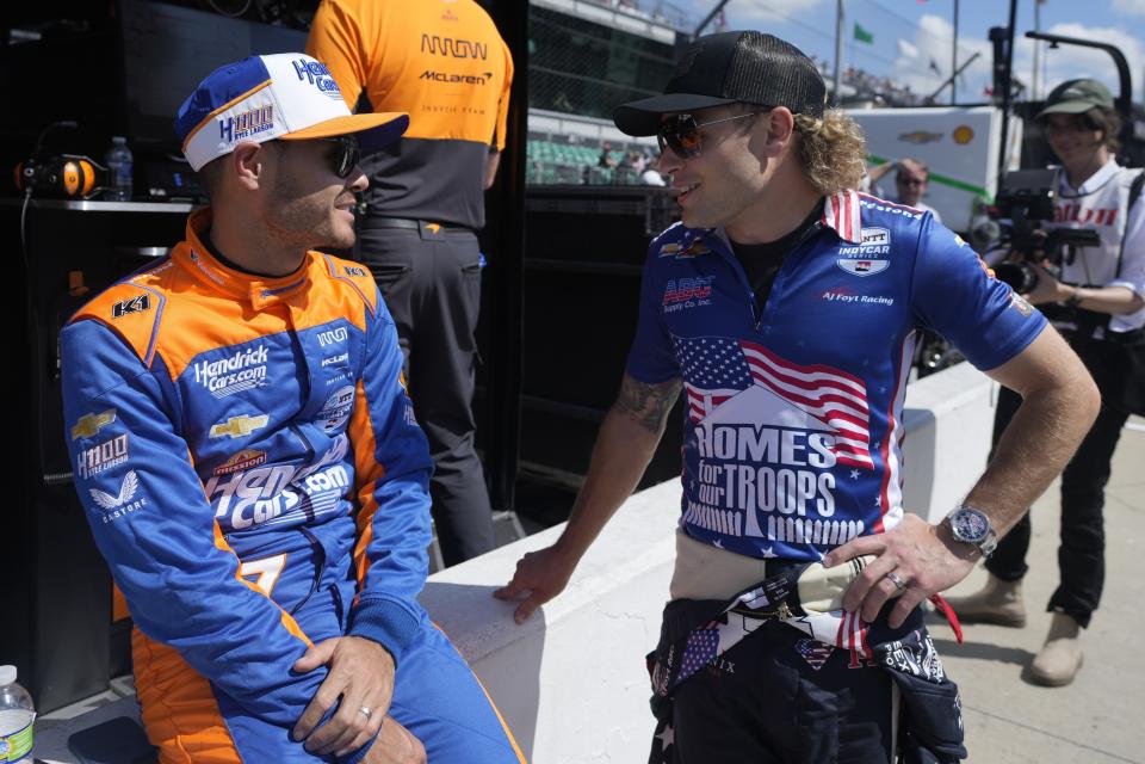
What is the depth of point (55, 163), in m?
2.684
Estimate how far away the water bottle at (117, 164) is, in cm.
316.4
